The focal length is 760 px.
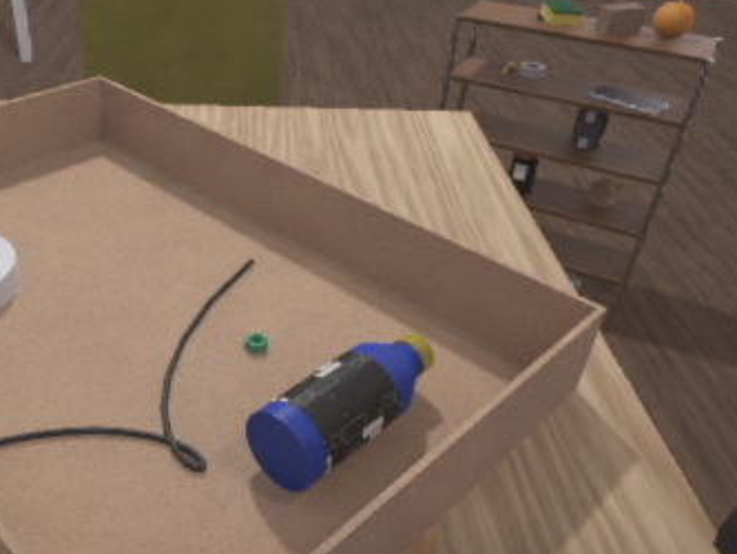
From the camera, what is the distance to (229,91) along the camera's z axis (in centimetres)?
233.7

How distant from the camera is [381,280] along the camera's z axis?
2.216 ft

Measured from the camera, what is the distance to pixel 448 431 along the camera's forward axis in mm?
537

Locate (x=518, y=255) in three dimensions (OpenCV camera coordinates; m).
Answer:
(0.140, -0.019, 0.753)

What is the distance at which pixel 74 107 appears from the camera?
824 mm

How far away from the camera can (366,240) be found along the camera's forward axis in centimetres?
66.9

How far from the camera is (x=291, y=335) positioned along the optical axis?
605mm

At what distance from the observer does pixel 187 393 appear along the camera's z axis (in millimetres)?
535

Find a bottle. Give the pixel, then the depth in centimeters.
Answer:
[335,411], 46.4 centimeters

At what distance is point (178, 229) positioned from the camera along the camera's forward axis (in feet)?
2.370

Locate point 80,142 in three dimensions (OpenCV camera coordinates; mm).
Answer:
(-330, -155, 849)
